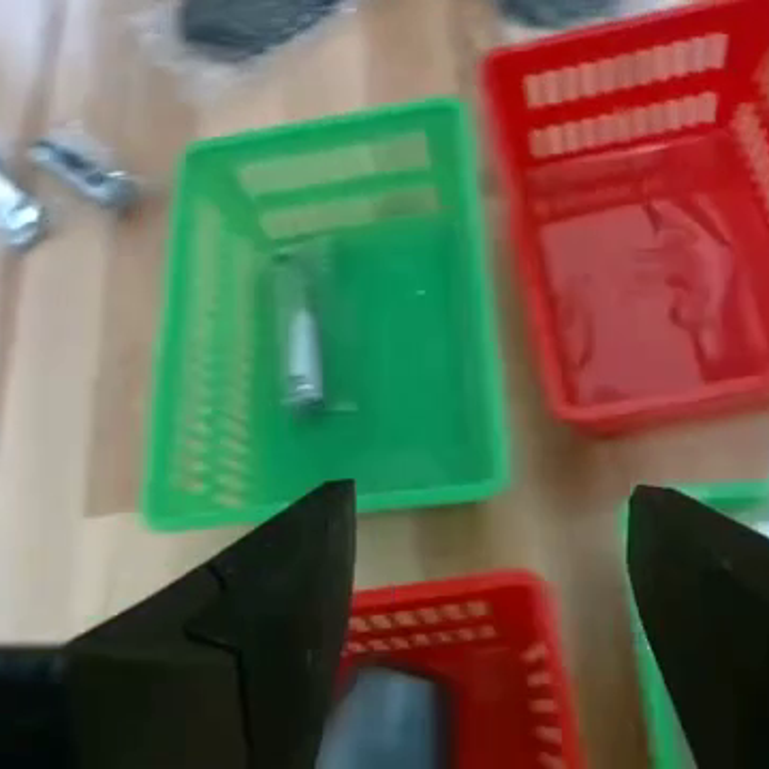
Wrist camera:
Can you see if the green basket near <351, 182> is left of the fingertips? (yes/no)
yes
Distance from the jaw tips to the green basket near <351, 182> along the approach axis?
7.8 in
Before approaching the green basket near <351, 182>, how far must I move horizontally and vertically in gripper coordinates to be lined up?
1.6 in to the left, then 1.4 in up
